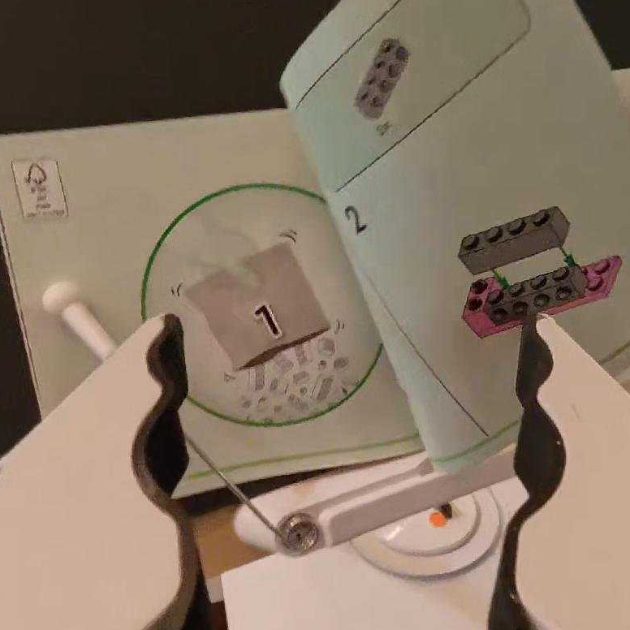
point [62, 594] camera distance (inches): 2.8
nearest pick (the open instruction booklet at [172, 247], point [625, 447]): point [625, 447]
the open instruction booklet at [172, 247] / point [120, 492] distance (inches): 4.2
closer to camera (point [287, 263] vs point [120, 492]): point [120, 492]
